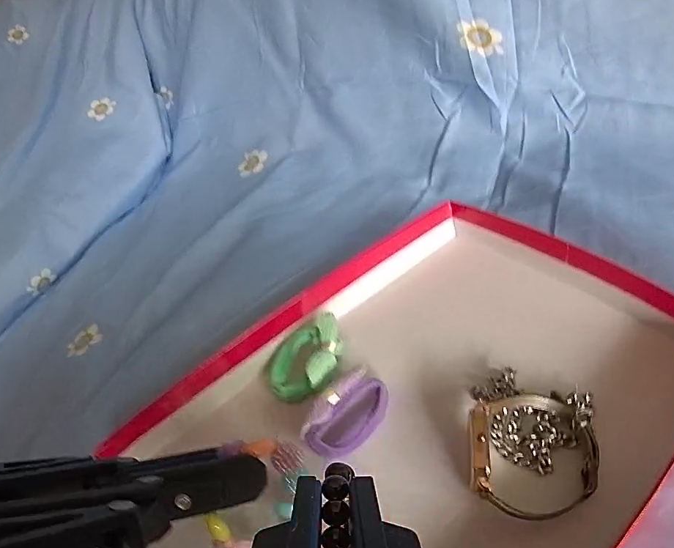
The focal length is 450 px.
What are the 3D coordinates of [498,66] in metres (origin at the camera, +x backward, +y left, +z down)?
(-0.400, -0.158, -0.216)

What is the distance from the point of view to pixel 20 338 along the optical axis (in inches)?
18.64

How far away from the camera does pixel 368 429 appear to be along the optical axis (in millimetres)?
206

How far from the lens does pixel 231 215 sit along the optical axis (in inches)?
19.14

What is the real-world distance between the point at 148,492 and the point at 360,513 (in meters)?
0.066

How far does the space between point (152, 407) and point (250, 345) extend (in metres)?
0.067

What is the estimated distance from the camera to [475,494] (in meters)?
0.167

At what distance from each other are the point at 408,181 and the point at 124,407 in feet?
1.067

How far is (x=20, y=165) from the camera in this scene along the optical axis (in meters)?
0.592

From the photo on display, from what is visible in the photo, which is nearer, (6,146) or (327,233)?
(327,233)

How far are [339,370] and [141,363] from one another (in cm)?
17.5

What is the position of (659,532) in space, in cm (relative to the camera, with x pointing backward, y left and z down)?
(-12.3, -13.2, 9.4)

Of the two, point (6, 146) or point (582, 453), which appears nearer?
point (582, 453)

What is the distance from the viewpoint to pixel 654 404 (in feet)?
0.559

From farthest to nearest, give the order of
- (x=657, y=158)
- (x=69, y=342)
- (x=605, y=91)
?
(x=69, y=342) > (x=605, y=91) > (x=657, y=158)

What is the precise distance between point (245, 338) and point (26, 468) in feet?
0.463

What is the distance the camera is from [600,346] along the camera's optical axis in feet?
0.684

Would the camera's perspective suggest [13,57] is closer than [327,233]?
No

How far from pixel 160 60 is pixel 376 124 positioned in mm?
464

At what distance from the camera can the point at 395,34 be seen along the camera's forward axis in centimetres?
45.2

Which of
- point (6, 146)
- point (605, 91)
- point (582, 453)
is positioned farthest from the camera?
point (6, 146)

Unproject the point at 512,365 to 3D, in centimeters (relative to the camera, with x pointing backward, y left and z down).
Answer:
(-21.7, -9.1, 4.4)

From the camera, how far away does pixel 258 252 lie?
0.403 metres
